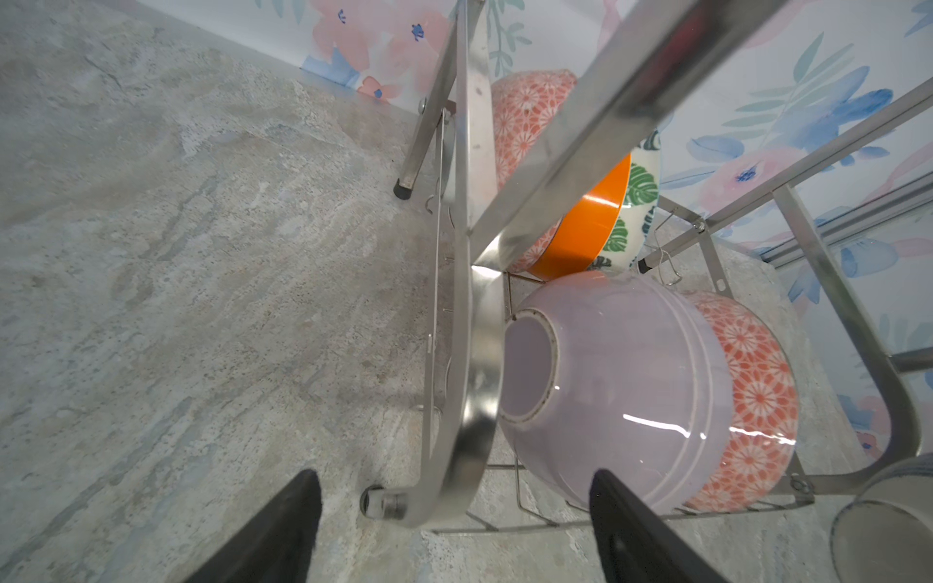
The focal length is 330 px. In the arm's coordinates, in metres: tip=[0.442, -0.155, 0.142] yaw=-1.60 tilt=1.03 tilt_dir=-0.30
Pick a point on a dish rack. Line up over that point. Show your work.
Dish rack: at (668, 45)
Spot straight below the gripper: (456, 488)
Offset right in the image ≈ -0.005 m (as if seen from straight overhead; perspective puts the point's pixel right of the landing spot)
Offset up in the image ≈ 0.051 m
Image right, in the arm's axes = (cos(yaw), sin(yaw)) = (cos(-1.60), sin(-1.60)) = (-0.029, -1.000)
Image up, in the arm's axes = (-sin(yaw), cos(yaw)) = (1.000, -0.029)
Move = offset right · image right + offset up · image up = -0.005 · (-0.029, -1.000) + 0.051 · (1.000, -0.029) = (0.051, 0.004) m
Goal = tip + move = (0.442, -0.155) + (0.051, 0.004) = (0.493, -0.151) m
Distance to move = √(0.051² + 0.004²) = 0.051 m
Lined up to begin with (within 0.02 m)? 0.051 ≥ 0.02, so no
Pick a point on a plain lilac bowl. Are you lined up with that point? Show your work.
Plain lilac bowl: at (617, 381)
Spot straight below the gripper: (456, 488)
Offset right in the image ≈ 0.062 m
Offset up in the image ≈ 0.032 m
Image right, in the arm's axes = (cos(yaw), sin(yaw)) = (cos(-1.60), sin(-1.60)) = (-0.029, -1.000)
Image up, in the arm's axes = (-sin(yaw), cos(yaw)) = (1.000, -0.029)
Move = offset right · image right + offset up · image up = 0.062 · (-0.029, -1.000) + 0.032 · (1.000, -0.029) = (0.030, -0.063) m
Goal = tip + move = (0.442, -0.155) + (0.030, -0.063) = (0.472, -0.218) m
Distance to move = √(0.030² + (-0.063)²) = 0.070 m
Lined up (within 0.02 m)? 0.070 ≥ 0.02, so no
